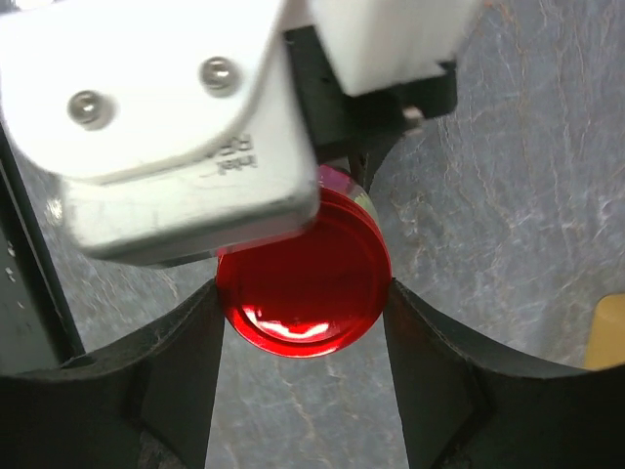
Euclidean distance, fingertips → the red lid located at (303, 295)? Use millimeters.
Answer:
14 millimeters
